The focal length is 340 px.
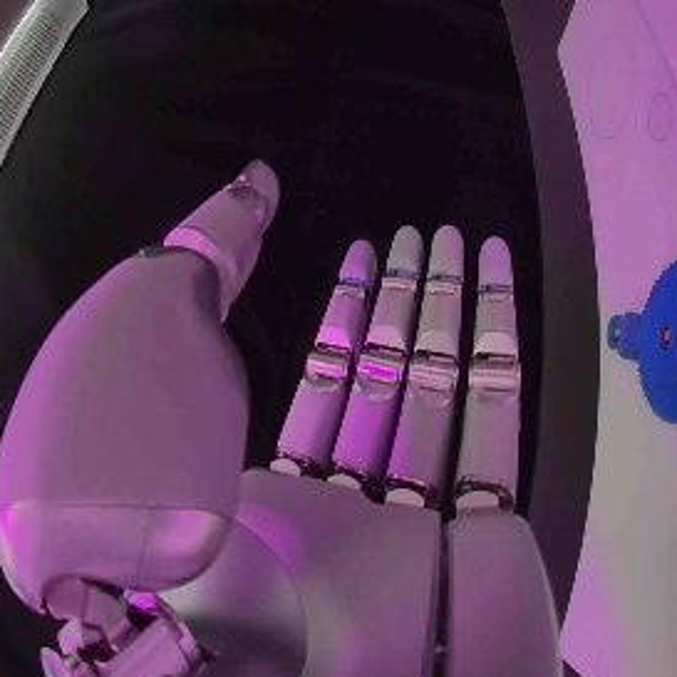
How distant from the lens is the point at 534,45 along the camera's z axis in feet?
1.012

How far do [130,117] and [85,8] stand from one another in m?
0.854

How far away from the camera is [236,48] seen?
73.8cm

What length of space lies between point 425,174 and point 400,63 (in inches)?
9.95

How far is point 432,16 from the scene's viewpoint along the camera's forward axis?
2.298ft

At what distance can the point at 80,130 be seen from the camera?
764 millimetres

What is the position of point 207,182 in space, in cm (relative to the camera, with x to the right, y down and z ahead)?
(-29.2, -28.3, 68.9)

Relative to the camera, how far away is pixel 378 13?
0.713 m

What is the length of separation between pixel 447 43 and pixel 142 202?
820mm

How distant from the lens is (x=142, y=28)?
0.801 m

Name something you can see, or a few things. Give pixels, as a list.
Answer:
- gear (673, 338)

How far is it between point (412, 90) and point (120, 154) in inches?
30.30

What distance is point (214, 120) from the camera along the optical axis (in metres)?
0.710

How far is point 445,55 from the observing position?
68.1cm

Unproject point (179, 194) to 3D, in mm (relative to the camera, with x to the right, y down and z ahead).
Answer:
(-361, -265, 690)
